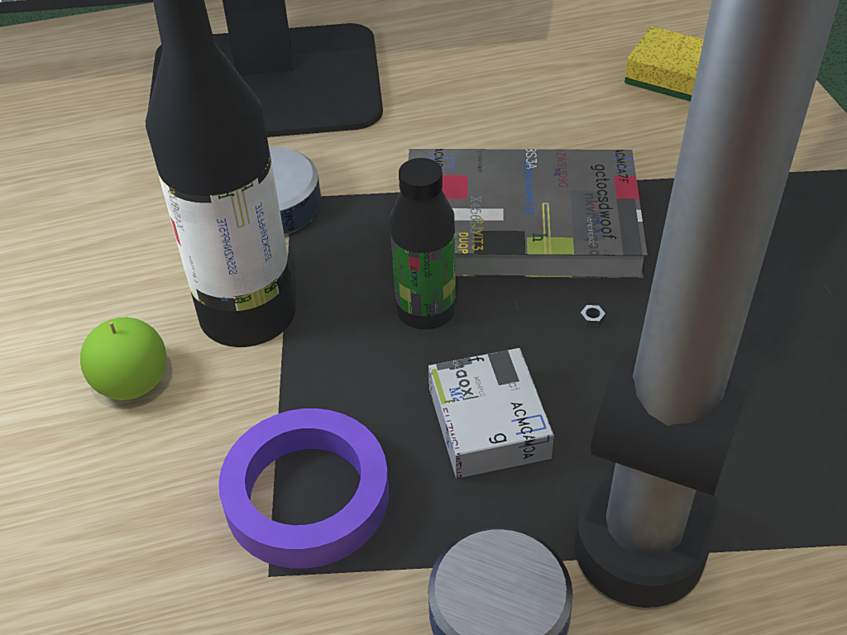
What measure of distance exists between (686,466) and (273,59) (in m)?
0.639

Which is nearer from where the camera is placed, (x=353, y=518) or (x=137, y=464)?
(x=353, y=518)

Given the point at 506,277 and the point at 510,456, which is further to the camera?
the point at 506,277

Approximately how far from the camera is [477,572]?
627 mm

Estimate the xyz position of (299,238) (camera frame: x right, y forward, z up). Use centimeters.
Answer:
(-10.4, 88.1, 6.6)

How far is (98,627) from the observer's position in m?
0.648

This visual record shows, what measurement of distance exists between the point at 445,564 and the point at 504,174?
37.5 cm

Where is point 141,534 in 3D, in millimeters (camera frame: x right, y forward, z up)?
(-184, 692, -142)

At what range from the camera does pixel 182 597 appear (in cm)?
66.1

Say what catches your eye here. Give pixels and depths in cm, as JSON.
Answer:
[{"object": "box", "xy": [490, 412], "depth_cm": 71.6}, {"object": "book", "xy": [543, 212], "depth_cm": 85.6}]

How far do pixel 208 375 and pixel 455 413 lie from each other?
0.635ft

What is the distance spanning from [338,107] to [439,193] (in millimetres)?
297

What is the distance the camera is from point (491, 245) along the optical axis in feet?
2.724

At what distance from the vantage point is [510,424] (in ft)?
2.326

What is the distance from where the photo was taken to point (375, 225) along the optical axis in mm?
889

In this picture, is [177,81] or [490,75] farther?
[490,75]

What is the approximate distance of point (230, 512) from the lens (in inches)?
26.51

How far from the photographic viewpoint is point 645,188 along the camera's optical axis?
91.1 centimetres
